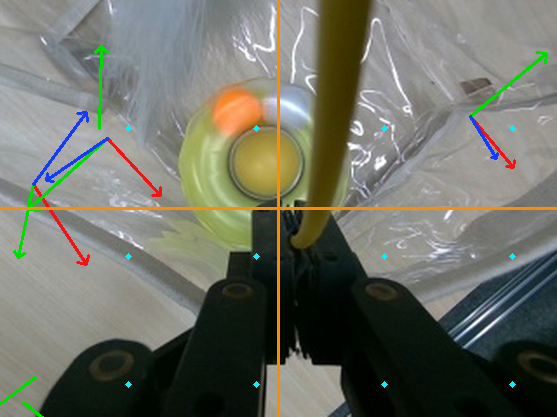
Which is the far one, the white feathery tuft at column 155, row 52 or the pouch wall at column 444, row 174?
That's the pouch wall.
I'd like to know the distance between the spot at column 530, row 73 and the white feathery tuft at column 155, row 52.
Looks like 28.8 cm.
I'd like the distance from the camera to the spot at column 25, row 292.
27.4 cm.
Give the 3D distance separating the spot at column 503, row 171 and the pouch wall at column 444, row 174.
5.3 cm
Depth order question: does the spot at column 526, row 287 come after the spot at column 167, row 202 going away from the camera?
yes
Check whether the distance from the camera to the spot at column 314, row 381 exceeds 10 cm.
yes
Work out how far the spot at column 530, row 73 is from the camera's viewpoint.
Maybe 30.9 cm.
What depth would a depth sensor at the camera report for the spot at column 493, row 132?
About 31.4 cm from the camera.
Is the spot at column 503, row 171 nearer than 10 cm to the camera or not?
no
